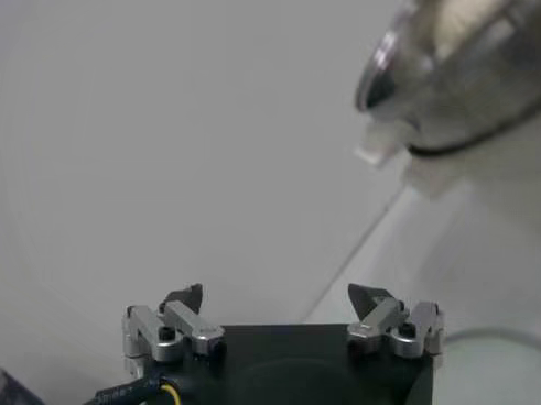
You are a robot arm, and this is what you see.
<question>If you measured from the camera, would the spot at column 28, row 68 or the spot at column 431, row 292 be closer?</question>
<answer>spot at column 431, row 292</answer>
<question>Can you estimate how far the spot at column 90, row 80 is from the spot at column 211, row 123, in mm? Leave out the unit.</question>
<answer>219</answer>
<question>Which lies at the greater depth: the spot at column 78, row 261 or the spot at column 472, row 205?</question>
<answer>spot at column 78, row 261</answer>
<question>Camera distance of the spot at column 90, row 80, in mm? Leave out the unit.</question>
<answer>613</answer>
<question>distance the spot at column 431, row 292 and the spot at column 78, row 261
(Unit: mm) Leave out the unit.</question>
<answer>616</answer>
